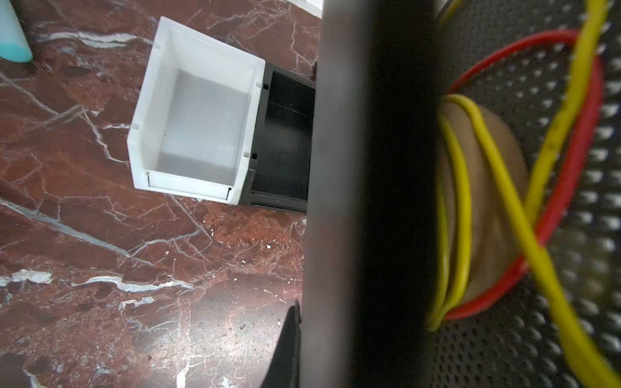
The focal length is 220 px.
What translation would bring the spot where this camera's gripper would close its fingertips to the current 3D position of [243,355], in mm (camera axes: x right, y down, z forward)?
(-97, 173, 227)

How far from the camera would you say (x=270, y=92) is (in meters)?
0.34

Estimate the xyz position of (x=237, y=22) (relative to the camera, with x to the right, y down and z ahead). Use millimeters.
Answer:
(-119, -264, 360)

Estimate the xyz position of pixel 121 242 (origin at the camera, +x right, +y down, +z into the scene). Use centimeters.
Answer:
(-23.8, 5.8, 27.6)

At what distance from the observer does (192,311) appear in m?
0.30

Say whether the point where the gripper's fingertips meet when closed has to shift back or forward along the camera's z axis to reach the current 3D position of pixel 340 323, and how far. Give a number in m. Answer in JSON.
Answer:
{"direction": "back", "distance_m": 0.045}

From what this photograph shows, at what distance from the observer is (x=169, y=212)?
0.30m

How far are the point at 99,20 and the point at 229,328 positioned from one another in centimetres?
42.9

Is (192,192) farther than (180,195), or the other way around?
(180,195)

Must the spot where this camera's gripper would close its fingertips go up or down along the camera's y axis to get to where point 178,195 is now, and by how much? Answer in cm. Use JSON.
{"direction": "up", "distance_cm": 4.9}

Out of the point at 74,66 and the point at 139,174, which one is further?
the point at 74,66

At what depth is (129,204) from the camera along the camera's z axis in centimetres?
28.3

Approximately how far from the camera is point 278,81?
312 millimetres

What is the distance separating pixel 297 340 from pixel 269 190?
0.958 feet

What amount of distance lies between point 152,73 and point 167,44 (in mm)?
42

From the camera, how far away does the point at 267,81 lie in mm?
287

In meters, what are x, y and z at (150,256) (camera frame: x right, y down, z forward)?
(-0.210, 0.078, 0.287)

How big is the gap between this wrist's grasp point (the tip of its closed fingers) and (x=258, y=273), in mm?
266

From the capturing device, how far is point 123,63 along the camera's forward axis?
0.960 ft

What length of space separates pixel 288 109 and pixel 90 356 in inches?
15.94

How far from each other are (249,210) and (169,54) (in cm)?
21.2

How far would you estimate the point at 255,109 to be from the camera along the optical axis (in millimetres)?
279

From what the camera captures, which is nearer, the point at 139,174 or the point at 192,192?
the point at 139,174

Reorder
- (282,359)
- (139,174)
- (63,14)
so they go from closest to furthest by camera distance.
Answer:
(282,359)
(139,174)
(63,14)

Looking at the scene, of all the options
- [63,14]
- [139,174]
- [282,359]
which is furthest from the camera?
[63,14]

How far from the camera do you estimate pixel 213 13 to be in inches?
13.62

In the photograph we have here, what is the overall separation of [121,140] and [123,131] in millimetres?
12
